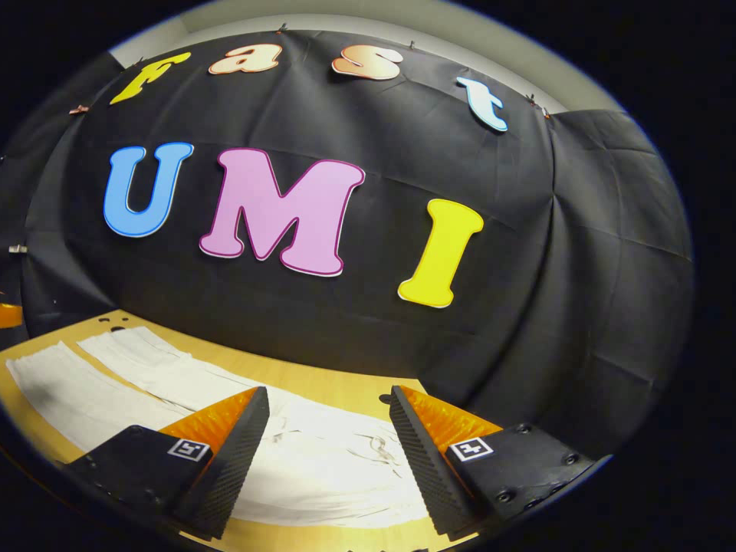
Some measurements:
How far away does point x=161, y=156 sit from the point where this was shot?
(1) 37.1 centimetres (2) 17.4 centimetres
1
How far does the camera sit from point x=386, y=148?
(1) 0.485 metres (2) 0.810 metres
1
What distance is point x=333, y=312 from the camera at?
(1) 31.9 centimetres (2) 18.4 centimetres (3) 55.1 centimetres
3
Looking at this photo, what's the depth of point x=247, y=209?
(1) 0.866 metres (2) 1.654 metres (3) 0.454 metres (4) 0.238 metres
3
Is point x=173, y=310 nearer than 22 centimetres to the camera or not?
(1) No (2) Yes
1
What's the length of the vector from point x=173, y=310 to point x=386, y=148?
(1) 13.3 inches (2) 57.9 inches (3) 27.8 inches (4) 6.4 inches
3
